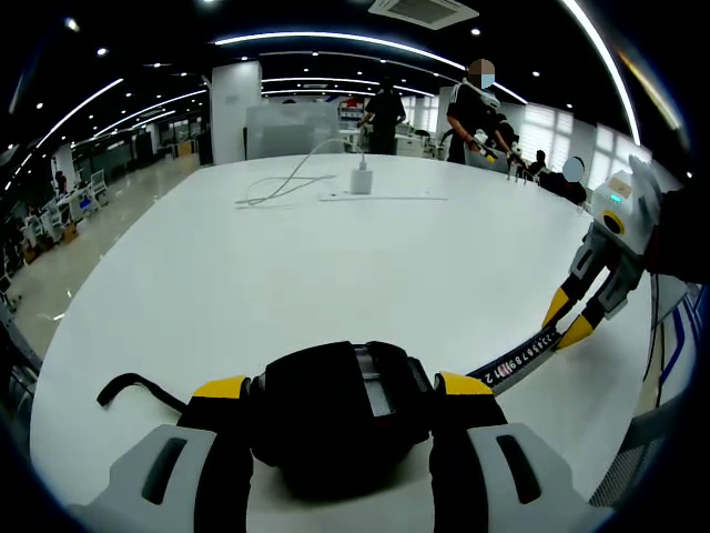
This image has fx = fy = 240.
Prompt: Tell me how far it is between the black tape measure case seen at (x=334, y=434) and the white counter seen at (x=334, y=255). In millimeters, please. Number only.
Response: 236

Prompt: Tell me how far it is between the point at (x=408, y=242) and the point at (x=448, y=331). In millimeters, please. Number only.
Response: 161

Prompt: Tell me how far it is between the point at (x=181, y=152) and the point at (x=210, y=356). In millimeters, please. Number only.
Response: 5550

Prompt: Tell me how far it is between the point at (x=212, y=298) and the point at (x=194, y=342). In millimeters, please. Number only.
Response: 59

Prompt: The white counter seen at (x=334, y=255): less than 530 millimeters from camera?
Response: yes

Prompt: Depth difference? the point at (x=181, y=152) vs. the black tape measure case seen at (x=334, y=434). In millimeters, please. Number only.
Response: 3542

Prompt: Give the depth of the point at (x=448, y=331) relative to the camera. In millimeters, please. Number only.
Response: 199

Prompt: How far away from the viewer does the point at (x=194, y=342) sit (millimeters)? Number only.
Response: 167

